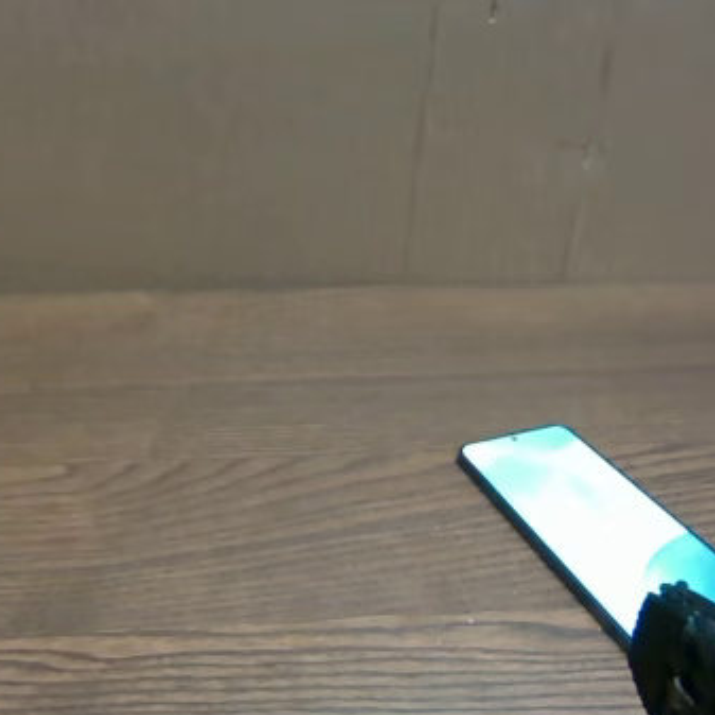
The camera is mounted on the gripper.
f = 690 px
Relative to the jaws, the side-to-side position of the phone is 0.163 metres right.
Along where the gripper points, the separation between its tips and the phone is 0.196 metres.
